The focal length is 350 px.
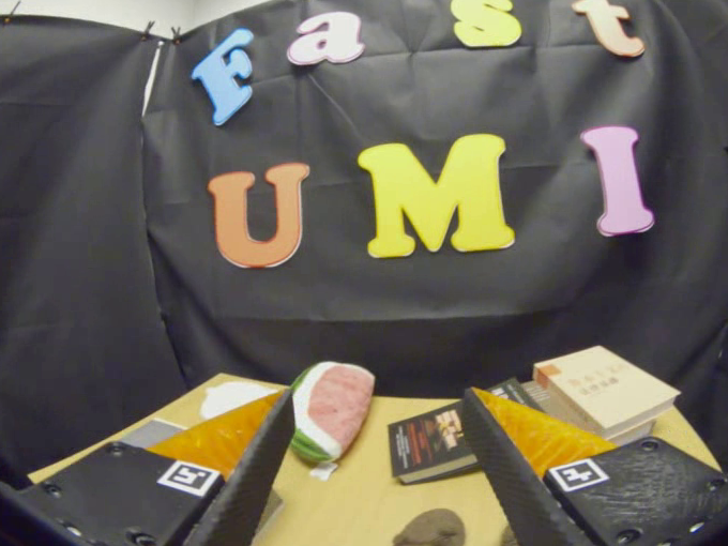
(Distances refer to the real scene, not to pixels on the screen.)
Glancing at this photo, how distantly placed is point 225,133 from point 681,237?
138.1cm

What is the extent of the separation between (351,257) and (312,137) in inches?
15.53

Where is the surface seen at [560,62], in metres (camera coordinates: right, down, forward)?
(0.507, -0.617, 0.621)

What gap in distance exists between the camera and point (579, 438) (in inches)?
3.46

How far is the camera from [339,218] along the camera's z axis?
0.861 meters

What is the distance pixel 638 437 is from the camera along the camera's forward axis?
1.099 feet

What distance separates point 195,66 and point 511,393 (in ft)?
4.949

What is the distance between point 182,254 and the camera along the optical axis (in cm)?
99.2

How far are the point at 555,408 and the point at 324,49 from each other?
1.170 m

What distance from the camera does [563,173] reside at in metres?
0.680

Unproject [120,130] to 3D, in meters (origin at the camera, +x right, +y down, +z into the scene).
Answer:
(-0.885, -0.541, 0.887)

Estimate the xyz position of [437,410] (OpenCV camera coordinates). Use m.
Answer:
(0.128, 0.293, 0.578)

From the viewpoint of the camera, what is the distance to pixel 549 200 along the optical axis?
0.698 m

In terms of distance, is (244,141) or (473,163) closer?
(473,163)

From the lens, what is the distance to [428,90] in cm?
74.1

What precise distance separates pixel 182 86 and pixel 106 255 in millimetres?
764

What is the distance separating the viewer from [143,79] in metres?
0.926

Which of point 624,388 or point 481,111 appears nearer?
point 624,388

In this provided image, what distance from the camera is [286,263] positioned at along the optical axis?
908 mm

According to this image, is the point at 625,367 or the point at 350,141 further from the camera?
the point at 350,141

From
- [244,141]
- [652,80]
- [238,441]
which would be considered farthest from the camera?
[244,141]

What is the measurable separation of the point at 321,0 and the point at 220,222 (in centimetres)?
92.4

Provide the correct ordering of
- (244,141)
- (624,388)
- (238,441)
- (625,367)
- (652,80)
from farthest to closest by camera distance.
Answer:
(244,141)
(652,80)
(625,367)
(624,388)
(238,441)
